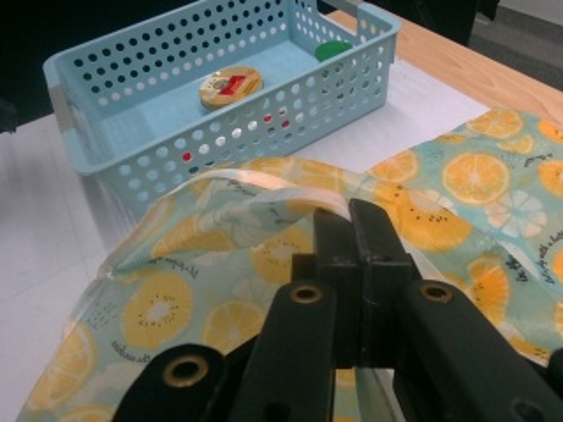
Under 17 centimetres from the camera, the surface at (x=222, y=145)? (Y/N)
N
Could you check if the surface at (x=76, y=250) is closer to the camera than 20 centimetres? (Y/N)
N
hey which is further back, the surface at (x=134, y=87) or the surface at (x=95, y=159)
surface at (x=134, y=87)
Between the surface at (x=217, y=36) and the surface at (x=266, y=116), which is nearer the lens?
surface at (x=266, y=116)
